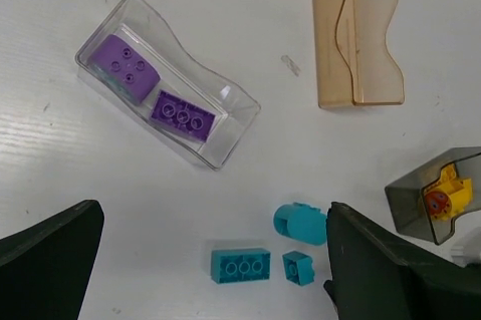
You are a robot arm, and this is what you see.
**Question:** Which thirds line could the purple brick at <125, 67> reach without crossing the centre of the frame: right or left?
**Answer:** left

**Question:** For a loop over y counting up from 0 in top-left-origin pixel coordinates, which is reached first, the small teal brick at <236, 264> or the purple brick at <125, 67>?
**Answer:** the purple brick

**Question:** Shove the small teal brick at <236, 264> toward the purple brick at <125, 67>: does it go left or right in this picture?
**Answer:** left

